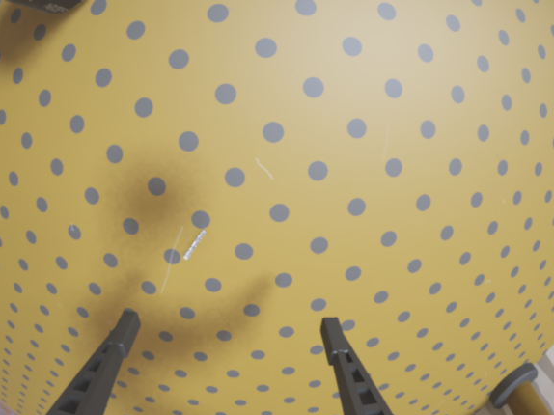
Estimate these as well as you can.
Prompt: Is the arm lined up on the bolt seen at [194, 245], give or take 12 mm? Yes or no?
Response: No.

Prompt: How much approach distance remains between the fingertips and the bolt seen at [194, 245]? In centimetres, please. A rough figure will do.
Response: 7 cm.

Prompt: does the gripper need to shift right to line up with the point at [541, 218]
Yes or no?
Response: Yes.

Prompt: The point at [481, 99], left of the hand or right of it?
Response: Right.

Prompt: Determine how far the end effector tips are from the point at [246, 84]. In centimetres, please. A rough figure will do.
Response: 13 cm.

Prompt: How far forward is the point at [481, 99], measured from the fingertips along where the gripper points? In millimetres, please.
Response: 77 mm.

